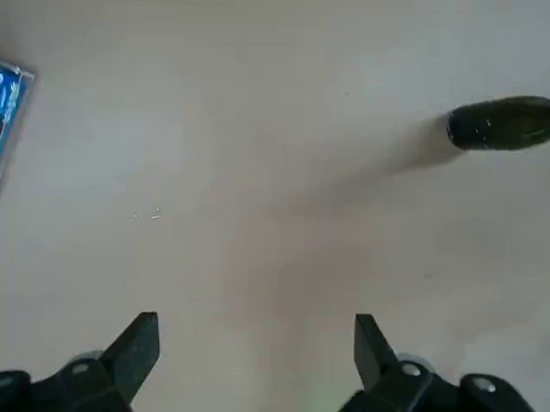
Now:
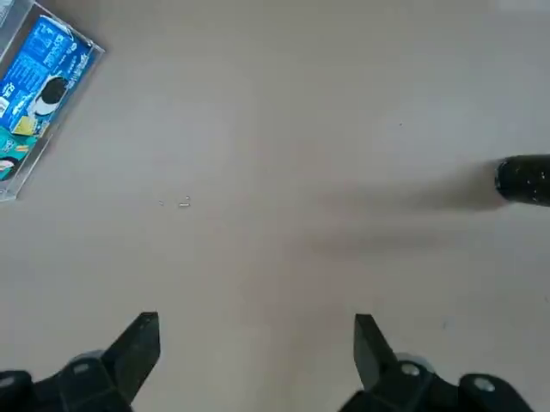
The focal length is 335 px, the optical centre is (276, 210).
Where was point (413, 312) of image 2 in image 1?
[396, 271]
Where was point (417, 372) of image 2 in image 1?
on the gripper
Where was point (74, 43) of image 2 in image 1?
[0, 74]
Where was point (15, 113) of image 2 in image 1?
out of view
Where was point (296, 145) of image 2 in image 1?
[254, 135]
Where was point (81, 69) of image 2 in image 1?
[14, 100]
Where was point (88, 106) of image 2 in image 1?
[32, 136]
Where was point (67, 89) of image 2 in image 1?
[5, 124]
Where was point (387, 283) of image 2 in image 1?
[366, 250]
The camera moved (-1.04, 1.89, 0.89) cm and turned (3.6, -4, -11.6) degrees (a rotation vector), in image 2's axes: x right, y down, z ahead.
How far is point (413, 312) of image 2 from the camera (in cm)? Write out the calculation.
Match in image 1: (396, 271)
Lens distortion: small
Corrected for the turn = (396, 271) rotated by (-3.6, 4, 11.6) degrees = (407, 321)
Disparity in y = 321 − 312 = 9 px, too small to triangulate
Depth by eye ≈ 64.6 cm
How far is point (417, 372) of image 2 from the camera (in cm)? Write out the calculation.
Match in image 1: it moves with the camera, so can't triangulate
Depth by eye ≈ 9.3 cm
